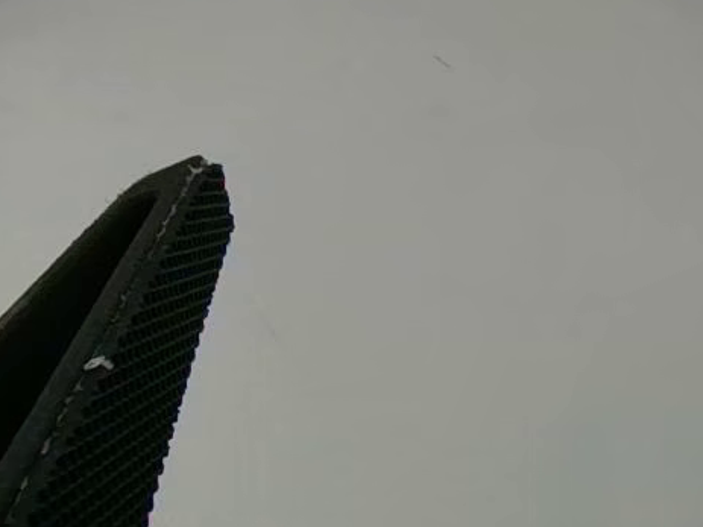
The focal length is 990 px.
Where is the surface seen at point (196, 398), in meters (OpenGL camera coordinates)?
(-0.042, -0.038, -0.295)

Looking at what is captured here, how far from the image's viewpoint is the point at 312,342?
1.005ft

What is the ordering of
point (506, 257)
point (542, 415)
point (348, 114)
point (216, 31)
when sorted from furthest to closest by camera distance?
1. point (216, 31)
2. point (348, 114)
3. point (506, 257)
4. point (542, 415)

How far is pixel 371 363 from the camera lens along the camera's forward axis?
29.7cm

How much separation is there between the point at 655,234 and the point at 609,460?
0.098m

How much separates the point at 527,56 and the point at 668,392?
19.6 centimetres

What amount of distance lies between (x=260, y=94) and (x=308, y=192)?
0.072 metres

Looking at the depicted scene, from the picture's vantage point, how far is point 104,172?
386 millimetres

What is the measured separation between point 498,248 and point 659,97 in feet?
0.372

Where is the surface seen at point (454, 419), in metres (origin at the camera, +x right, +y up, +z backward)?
(0.029, -0.043, -0.276)

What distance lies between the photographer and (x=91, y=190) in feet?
1.241

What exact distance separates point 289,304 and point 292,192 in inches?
2.33

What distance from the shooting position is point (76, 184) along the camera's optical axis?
0.383 m

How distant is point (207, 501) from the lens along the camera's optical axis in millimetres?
268

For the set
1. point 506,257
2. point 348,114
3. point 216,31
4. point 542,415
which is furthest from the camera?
point 216,31

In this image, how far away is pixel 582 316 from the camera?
300 mm

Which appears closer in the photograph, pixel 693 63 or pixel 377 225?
pixel 377 225

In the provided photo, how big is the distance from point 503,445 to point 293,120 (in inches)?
7.15

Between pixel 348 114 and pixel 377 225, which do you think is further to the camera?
pixel 348 114

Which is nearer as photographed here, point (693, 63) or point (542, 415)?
point (542, 415)

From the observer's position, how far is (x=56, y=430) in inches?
3.50

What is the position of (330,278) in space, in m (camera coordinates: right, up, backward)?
(-0.006, -0.005, -0.327)

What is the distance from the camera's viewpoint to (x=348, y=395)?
0.947ft
